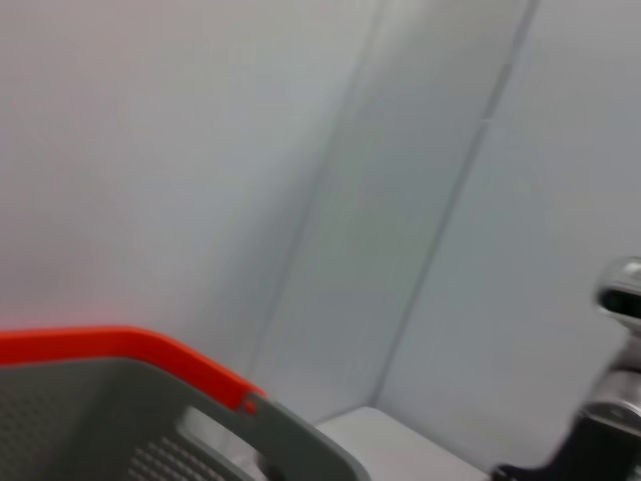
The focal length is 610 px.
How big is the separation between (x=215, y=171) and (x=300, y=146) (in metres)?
0.114

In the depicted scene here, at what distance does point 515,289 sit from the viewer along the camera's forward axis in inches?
34.70

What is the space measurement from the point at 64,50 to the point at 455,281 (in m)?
0.682

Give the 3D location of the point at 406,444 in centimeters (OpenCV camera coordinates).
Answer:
(13.4, 29.2, 89.4)

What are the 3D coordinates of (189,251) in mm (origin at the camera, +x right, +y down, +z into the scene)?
(-109, 6, 535)

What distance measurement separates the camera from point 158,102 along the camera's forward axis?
45.6 centimetres

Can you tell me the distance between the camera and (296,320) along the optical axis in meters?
0.714

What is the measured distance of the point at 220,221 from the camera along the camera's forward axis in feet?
1.816

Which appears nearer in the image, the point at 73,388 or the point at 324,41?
the point at 73,388

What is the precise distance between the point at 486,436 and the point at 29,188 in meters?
0.732

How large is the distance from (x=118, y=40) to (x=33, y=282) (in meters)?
0.176

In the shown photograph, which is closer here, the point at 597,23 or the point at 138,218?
the point at 138,218

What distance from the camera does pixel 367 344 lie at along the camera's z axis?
0.879 m

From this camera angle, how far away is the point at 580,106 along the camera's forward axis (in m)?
0.842

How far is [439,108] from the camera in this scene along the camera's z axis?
2.620 ft

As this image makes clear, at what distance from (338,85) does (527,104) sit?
38.8 cm

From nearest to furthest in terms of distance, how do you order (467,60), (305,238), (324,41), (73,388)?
(73,388), (324,41), (305,238), (467,60)

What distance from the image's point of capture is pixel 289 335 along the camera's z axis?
713mm

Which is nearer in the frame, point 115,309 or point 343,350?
point 115,309

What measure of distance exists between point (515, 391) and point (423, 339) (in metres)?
0.153

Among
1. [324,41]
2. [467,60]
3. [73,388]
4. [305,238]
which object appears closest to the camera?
[73,388]

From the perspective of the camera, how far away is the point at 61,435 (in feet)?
1.561

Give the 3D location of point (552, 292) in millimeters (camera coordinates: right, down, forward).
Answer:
(331, 66, 854)
